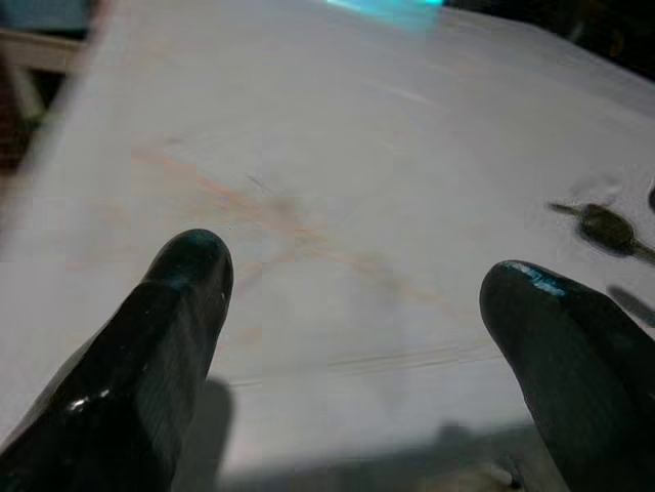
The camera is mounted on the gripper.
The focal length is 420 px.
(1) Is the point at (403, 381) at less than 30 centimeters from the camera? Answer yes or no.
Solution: yes
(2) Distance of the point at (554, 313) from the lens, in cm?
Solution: 7.7 centimeters
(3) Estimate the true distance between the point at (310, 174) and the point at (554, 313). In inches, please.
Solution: 7.1 inches
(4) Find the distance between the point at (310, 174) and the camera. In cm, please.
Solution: 24.1 centimeters
